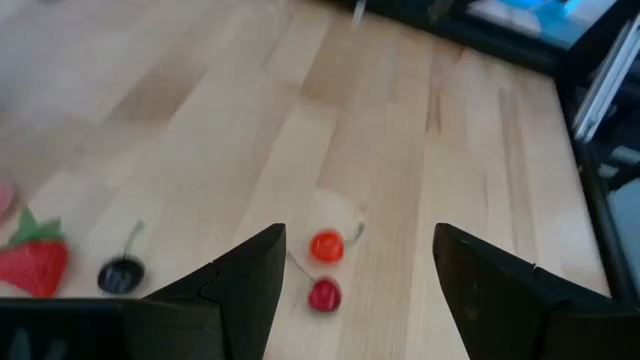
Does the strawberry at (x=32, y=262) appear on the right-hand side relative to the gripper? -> no
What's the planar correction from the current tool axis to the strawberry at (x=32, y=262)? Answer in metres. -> left 0.175 m / down 0.049 m
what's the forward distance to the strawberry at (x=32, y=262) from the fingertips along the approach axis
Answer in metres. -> 0.058 m
